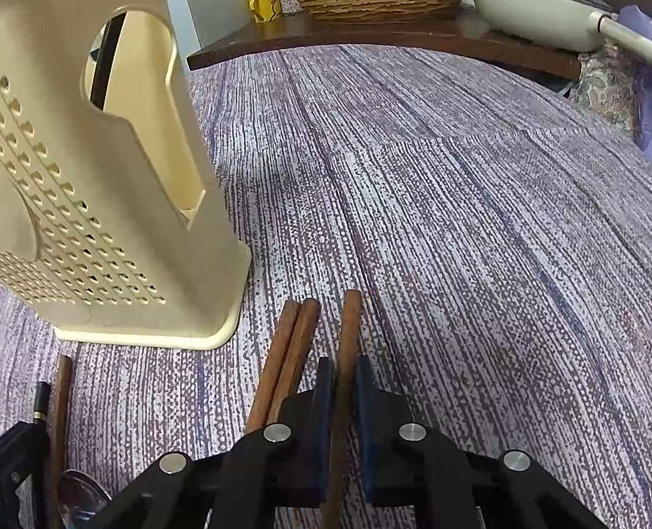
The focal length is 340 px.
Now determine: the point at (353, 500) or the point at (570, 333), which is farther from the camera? the point at (570, 333)
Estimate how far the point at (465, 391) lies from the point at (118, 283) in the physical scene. 136 mm
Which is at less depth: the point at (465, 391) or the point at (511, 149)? the point at (465, 391)
